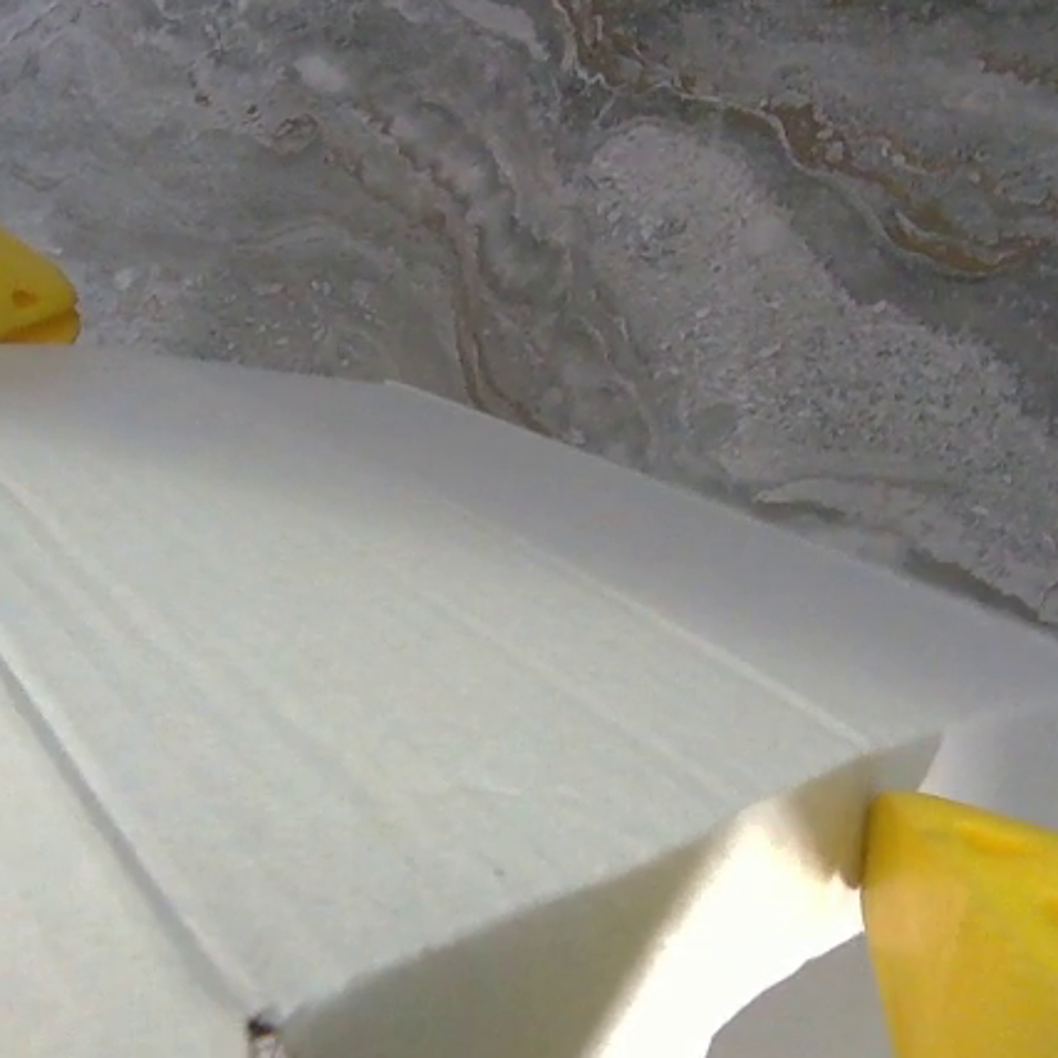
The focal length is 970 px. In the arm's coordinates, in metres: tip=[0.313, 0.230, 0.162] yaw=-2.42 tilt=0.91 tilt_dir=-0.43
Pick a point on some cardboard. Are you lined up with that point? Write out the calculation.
Cardboard: pixel (209, 695)
Going straight down, the gripper lands at: (566, 850)
Error right in the image ≈ -0.027 m
Error up in the image ≈ 0.015 m
Image right, in the arm's axes = (cos(yaw), sin(yaw)) = (cos(-2.42), sin(-2.42)) = (-0.751, -0.661)
Image up, in the arm's axes = (-sin(yaw), cos(yaw)) = (0.661, -0.751)
Move = error right × image right + error up × image up = -0.027 × (-0.751, -0.661) + 0.015 × (0.661, -0.751) = (0.030, 0.007) m
New position = tip + move = (0.313, 0.230) + (0.030, 0.007) = (0.343, 0.237) m
Length of the move = √(0.030² + 0.007²) = 0.031 m
Lined up (within 0.02 m)? 0.031 ≥ 0.02, so no
